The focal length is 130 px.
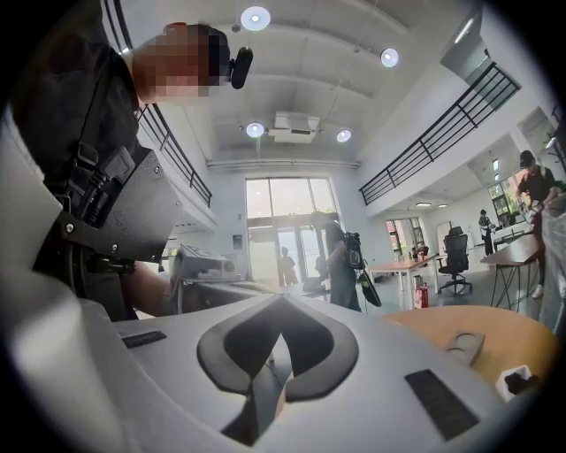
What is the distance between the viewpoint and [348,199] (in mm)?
6183

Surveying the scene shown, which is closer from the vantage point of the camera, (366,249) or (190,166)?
(190,166)

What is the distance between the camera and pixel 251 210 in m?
5.707

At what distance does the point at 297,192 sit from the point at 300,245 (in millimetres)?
2570

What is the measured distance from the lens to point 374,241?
570.2cm

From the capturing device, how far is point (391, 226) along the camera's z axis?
20.161ft

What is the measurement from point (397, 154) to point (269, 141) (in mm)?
5487

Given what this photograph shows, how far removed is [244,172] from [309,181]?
3294mm

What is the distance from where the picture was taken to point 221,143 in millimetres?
5369

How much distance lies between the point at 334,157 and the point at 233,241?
6417 millimetres

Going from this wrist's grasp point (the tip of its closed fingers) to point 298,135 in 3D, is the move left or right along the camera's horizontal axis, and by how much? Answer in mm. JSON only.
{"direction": "right", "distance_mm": 681}

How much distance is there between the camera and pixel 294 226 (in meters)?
5.873

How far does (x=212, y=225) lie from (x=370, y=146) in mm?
7829

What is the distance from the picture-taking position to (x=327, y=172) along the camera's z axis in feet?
21.221

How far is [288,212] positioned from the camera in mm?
5993

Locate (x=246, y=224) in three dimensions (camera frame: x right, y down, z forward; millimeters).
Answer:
(-1448, -39, 5253)

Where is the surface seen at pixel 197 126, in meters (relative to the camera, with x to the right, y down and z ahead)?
(-2.968, -3.486, 3.558)

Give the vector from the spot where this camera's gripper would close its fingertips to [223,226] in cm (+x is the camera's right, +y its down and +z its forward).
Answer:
(-233.9, 1.4, 493.5)

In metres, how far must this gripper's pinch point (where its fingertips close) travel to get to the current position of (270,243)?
5.452

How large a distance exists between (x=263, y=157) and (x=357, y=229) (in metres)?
5.494

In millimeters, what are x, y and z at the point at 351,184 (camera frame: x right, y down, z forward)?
(3706, -2183, 6485)

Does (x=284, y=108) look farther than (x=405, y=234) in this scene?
No

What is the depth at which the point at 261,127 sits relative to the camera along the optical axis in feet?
13.689

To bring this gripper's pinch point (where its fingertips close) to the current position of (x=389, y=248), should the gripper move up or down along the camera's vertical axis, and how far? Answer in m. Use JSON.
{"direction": "down", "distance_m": 1.130}

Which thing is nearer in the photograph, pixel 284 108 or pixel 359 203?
pixel 284 108
